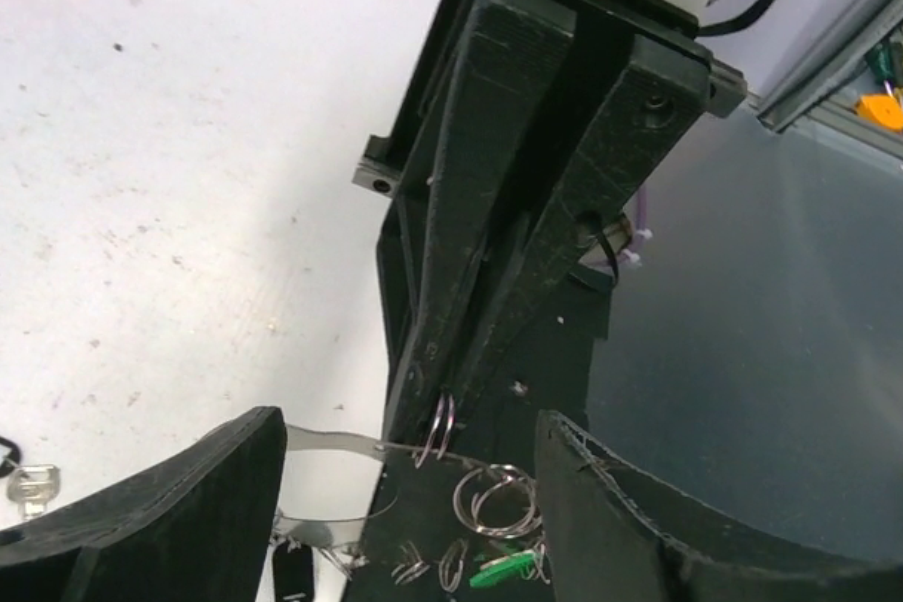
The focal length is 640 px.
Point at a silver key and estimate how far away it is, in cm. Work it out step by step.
Pixel: (33, 487)
Edges: (8, 492), (58, 492)
Apparent size = 58 − 8 = 50 px
True size ≈ 2.5 cm
Distance = focal length × true size ÷ apparent size = 640 × 2.5 ÷ 50 = 32.0 cm
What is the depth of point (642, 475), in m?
0.10
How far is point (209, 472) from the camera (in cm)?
10.1
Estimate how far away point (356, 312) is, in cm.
45.3
